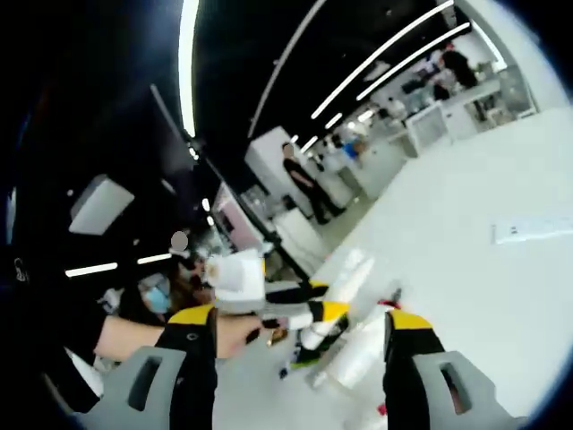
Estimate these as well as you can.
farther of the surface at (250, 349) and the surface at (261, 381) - the surface at (250, 349)
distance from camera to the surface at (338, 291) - 270mm
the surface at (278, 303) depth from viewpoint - 281mm
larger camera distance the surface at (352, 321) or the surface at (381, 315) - the surface at (352, 321)
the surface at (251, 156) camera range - 4643mm
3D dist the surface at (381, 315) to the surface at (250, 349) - 353mm
